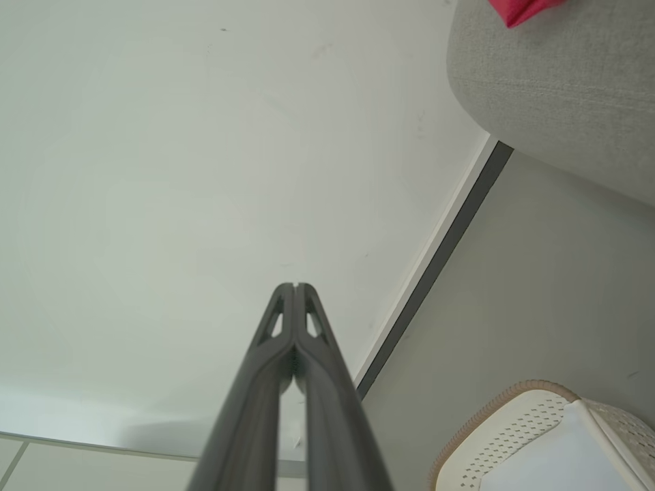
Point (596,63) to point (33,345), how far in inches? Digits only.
44.0
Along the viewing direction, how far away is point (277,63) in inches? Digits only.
22.7
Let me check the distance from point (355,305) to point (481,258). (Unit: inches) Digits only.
12.0
